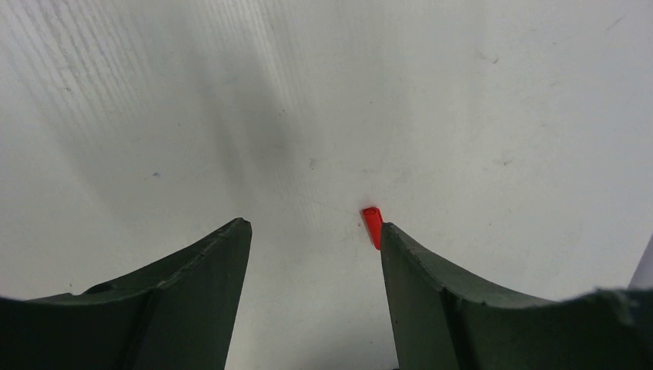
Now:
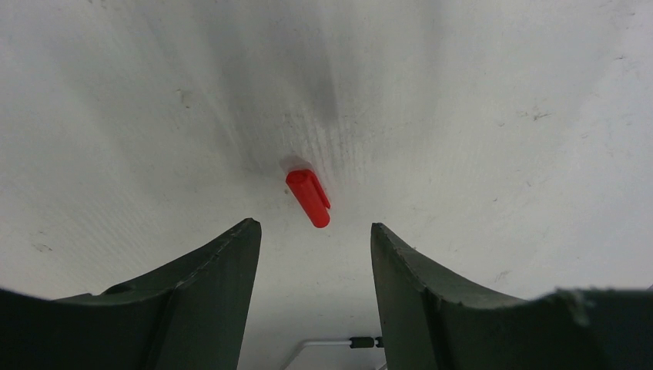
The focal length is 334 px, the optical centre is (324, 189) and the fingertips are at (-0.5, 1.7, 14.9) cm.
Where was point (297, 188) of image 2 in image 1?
[368, 219]
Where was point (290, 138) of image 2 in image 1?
[366, 185]
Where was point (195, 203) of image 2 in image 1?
[301, 237]
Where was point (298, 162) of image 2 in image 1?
[369, 201]
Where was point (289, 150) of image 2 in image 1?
[363, 193]
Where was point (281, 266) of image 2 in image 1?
[348, 290]
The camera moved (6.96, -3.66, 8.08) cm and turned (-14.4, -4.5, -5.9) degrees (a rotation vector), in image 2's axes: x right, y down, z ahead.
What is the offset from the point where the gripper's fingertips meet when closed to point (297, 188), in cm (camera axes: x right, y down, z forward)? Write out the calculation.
Match in image 1: (368, 219)
Lens distortion: small
Without the rotation = (368, 219) rotated by (14.4, 4.5, 5.9) degrees = (397, 140)
Disparity in x = 397 − 297 = 100 px
Pixels from centre = 397 − 324 = 73 px
Depth = (focal length × move right − pixels from centre × move ahead) ÷ disparity = (334 × 6.96 − 73 × 8.08) ÷ 100 = (2324.64 − 589.84) ÷ 100 = 1734.8 ÷ 100 = 17.3 cm
Right of the camera = (x − centre x) × depth ÷ focal length = (297 − 324) × 17.3 ÷ 334 = -1.4 cm
Down from the camera = (y − centre y) × depth ÷ focal length = (188 − 189) × 17.3 ÷ 334 = -0.1 cm
From the fingertips = (right, down, depth) − fingertips = (-1.4, -0.1, 17.3) − (-0.5, 1.7, 14.9) = (-0.9, -1.8, 2.4) cm
Would the fingertips close on that exact spot? no
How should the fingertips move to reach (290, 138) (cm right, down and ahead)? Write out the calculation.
Match in image 1: (366, 185)
Lens distortion: small
Without the rotation = (366, 185) rotated by (14.4, 4.5, 5.9) degrees = (400, 104)
Disparity in x = 400 − 290 = 110 px
Pixels from centre = 400 − 324 = 76 px
Depth = (focal length × move right − pixels from centre × move ahead) ÷ disparity = (334 × 6.96 − 76 × 8.08) ÷ 110 = (2324.64 − 614.08) ÷ 110 = 1710.56 ÷ 110 = 15.6 cm
Right of the camera = (x − centre x) × depth ÷ focal length = (290 − 324) × 15.6 ÷ 334 = -1.6 cm
Down from the camera = (y − centre y) × depth ÷ focal length = (138 − 189) × 15.6 ÷ 334 = -2.4 cm
From the fingertips = (right, down, depth) − fingertips = (-1.6, -2.4, 15.6) − (-0.5, 1.7, 14.9) = (-1.1, -4.1, 0.7) cm
Would the fingertips close on that exact spot? no
